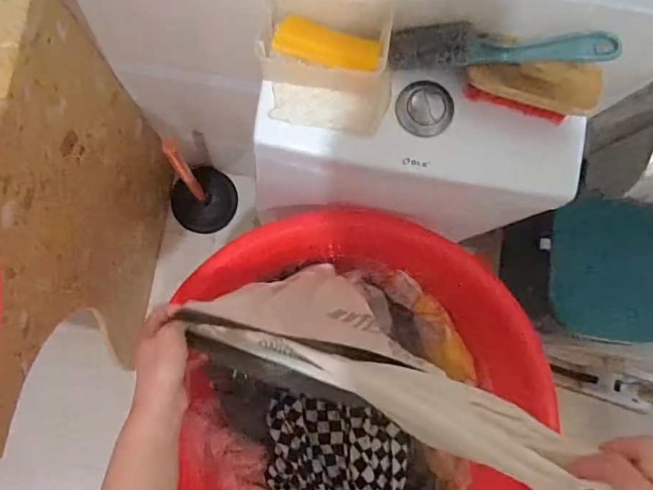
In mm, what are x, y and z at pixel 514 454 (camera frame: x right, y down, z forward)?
(134, 153, 385)

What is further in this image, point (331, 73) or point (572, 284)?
point (572, 284)

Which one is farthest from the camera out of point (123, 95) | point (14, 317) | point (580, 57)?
point (123, 95)

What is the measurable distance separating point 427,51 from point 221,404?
0.525 meters

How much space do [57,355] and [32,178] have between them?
885mm

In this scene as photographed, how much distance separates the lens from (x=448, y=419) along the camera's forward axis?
1.339ft

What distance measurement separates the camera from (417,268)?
73.0 centimetres

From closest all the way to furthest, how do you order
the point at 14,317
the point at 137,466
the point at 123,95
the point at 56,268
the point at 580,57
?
1. the point at 137,466
2. the point at 580,57
3. the point at 14,317
4. the point at 56,268
5. the point at 123,95

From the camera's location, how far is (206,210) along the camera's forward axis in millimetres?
1213

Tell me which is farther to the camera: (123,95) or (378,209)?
(123,95)

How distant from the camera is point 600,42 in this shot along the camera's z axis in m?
0.488

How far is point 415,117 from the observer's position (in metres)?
0.536

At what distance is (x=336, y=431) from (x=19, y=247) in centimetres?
46.9

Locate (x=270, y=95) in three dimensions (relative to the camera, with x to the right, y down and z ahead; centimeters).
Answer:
(-6.1, -15.8, 52.4)

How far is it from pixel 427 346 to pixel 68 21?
636 millimetres

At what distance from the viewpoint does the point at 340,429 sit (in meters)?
0.684

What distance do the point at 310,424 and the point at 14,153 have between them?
20.08 inches

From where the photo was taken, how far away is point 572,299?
0.853 m

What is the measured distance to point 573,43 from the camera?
49.3cm

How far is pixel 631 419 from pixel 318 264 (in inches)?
31.28

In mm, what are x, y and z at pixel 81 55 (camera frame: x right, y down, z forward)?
(-319, -247, 612)

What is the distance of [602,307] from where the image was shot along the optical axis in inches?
32.75

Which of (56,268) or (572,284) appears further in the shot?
(572,284)
